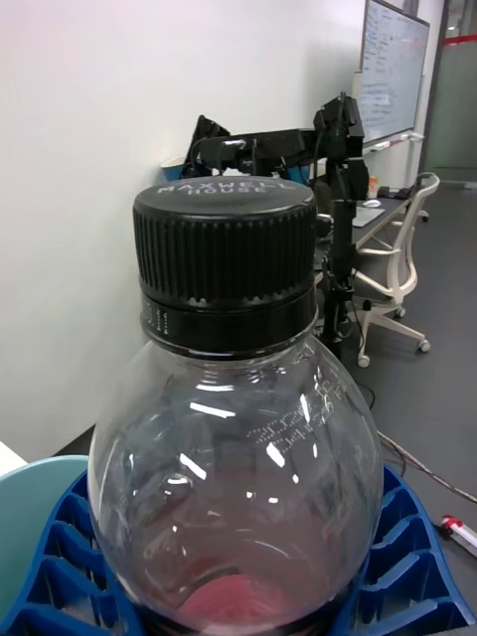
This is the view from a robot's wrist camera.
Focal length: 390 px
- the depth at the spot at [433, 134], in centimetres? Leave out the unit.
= 554
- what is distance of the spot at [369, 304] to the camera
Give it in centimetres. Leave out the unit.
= 230
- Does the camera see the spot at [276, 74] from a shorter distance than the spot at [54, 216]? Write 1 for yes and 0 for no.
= 0
